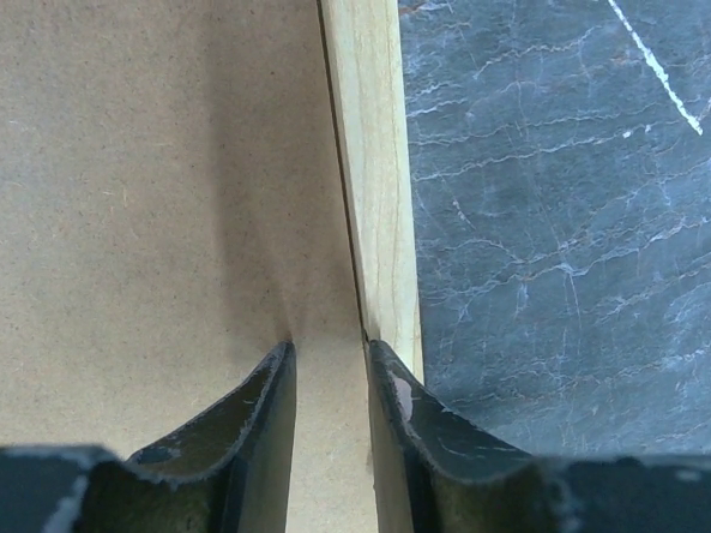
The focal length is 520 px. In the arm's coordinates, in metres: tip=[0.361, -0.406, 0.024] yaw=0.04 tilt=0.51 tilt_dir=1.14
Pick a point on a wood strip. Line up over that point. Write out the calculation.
Wood strip: pixel (386, 294)
Where the gripper would land: (325, 345)
Offset right in the image ≈ 0.018 m
Offset up in the image ≈ 0.016 m
Image right, in the arm's axes = (cos(yaw), sin(yaw)) = (cos(0.04), sin(0.04)) = (0.999, 0.040)
Image up, in the arm's axes = (-sin(yaw), cos(yaw)) = (-0.040, 0.999)
Move = offset right * image right + offset up * image up = 0.018 * (0.999, 0.040) + 0.016 * (-0.040, 0.999) = (0.017, 0.017) m
New position = tip + move = (0.361, -0.406) + (0.017, 0.017) = (0.378, -0.389) m
Length of the move = sqrt(0.017^2 + 0.017^2) = 0.024 m
Lined up already (within 0.02 m)? 0.024 >= 0.02, so no
